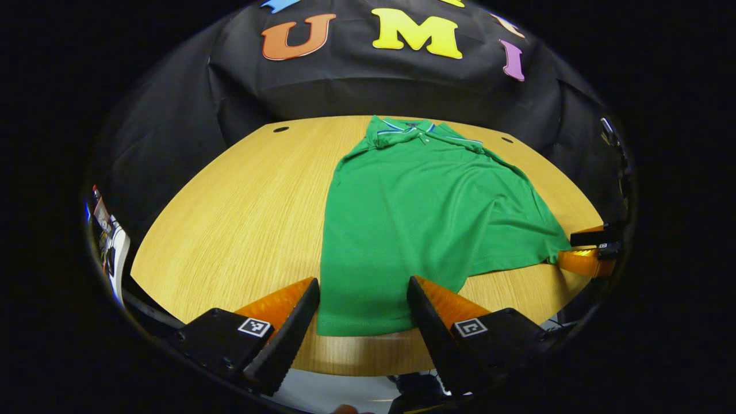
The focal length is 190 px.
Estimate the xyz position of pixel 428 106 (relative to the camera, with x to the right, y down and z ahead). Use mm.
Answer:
(230, -440, 551)

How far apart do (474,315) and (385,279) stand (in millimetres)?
83

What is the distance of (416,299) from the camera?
0.374 ft

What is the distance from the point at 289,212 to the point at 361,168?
0.435 ft

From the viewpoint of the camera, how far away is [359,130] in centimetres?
44.3

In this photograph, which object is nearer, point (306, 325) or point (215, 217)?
point (306, 325)

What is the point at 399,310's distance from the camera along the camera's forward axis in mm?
126

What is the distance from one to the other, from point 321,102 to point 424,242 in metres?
0.65

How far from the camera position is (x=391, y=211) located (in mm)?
205

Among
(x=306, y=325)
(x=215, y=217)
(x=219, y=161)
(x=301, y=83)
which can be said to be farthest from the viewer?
(x=301, y=83)

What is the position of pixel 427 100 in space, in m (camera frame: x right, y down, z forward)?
(0.223, -0.457, 0.531)

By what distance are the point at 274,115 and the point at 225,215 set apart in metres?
0.60

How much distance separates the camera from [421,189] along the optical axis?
23.5 cm

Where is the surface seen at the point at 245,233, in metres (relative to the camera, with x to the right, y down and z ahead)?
(-0.142, 0.030, 0.181)

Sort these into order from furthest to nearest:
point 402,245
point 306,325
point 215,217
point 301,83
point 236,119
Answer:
point 236,119 > point 301,83 > point 215,217 > point 402,245 > point 306,325

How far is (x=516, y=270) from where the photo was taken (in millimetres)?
140

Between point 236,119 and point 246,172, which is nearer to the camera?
point 246,172

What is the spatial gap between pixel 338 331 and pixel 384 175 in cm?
22.4

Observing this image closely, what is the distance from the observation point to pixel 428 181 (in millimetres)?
247

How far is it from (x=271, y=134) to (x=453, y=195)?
53.1cm

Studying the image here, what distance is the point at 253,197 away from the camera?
0.23 m

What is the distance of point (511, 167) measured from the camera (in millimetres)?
287

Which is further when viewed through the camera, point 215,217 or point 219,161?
point 219,161
